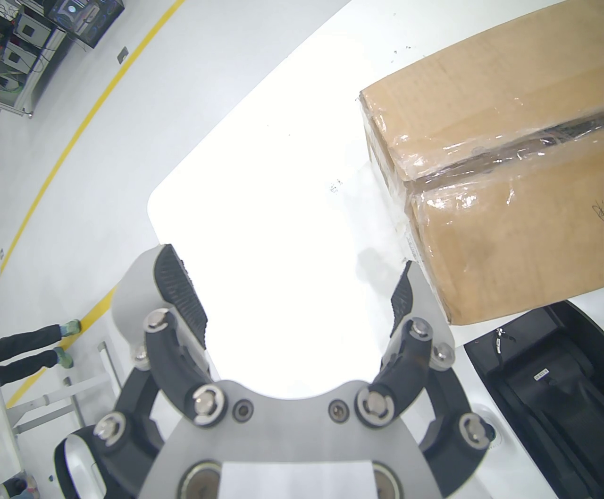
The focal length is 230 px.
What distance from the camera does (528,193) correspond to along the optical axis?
16.0 cm

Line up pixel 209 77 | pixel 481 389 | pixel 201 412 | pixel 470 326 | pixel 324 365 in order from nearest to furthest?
pixel 201 412, pixel 470 326, pixel 324 365, pixel 481 389, pixel 209 77

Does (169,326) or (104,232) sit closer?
(169,326)

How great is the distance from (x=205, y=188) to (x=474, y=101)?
18.43 inches

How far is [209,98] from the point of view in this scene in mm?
1283

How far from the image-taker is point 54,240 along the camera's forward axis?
182.6 cm

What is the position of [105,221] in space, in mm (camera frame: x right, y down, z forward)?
(-1370, -210, 1573)

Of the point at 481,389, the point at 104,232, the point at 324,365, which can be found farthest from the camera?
the point at 104,232

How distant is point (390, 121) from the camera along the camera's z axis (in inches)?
8.12

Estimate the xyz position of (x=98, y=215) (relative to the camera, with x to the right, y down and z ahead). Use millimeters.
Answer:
(-1451, -260, 1603)

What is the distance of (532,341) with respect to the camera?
0.560m

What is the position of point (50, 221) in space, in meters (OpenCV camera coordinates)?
(-2.178, -0.262, 1.864)

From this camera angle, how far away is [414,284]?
0.328 ft

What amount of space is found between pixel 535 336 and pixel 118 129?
245.9 cm

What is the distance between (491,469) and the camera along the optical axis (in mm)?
488

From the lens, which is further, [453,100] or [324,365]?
[324,365]

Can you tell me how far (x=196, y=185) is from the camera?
501mm

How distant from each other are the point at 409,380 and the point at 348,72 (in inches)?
19.15

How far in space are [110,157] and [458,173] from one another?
214.2cm

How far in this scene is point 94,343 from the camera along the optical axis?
1.585 m

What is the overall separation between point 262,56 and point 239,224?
4.024ft

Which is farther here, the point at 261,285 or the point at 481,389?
the point at 481,389

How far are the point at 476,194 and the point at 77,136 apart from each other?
106.29 inches
